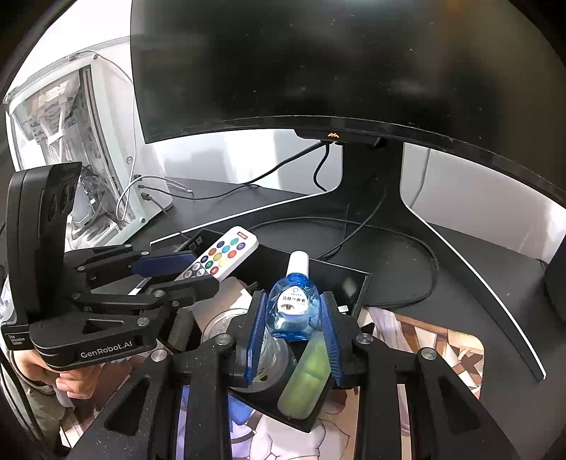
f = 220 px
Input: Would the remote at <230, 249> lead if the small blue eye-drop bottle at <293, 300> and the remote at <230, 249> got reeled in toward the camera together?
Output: No.
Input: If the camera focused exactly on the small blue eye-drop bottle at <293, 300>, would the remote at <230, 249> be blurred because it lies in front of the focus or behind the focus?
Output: Behind the focus.
